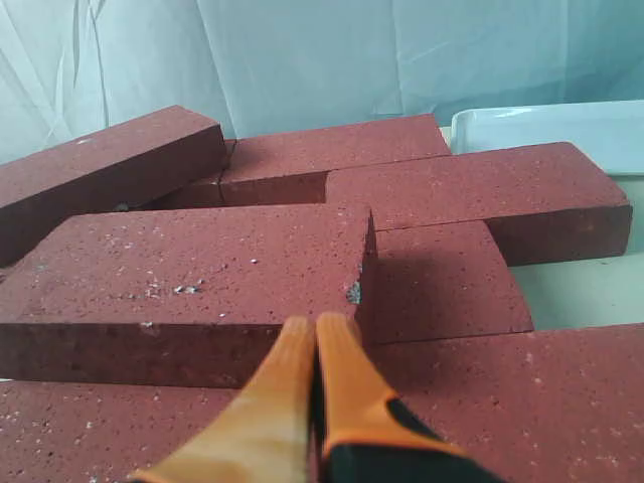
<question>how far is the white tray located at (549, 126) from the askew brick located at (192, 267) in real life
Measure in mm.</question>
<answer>The direct distance between the askew brick located at (192, 267) and the white tray located at (549, 126) works out to 503 millimeters.</answer>
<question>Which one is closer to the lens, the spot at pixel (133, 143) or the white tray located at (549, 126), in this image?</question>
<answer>The spot at pixel (133, 143) and the white tray located at (549, 126) differ in depth, and the closer of them is the spot at pixel (133, 143).</answer>
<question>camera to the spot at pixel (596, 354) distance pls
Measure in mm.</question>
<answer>The range from the camera to the spot at pixel (596, 354) is 267 millimeters.</answer>
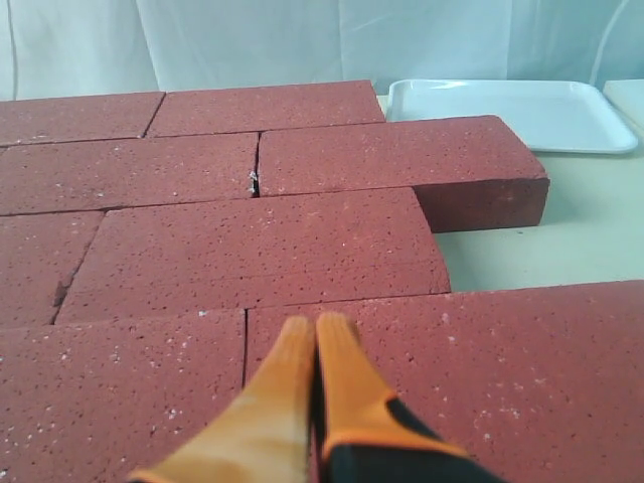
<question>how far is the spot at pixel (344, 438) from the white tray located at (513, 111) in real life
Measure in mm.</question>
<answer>The direct distance between the white tray located at (513, 111) and the spot at pixel (344, 438) works out to 603 millimeters.</answer>
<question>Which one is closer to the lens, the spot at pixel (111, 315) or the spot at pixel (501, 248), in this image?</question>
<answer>The spot at pixel (111, 315) and the spot at pixel (501, 248) differ in depth, and the closer of them is the spot at pixel (111, 315).</answer>
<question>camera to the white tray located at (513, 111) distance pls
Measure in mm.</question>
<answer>The range from the camera to the white tray located at (513, 111) is 603 millimeters.</answer>
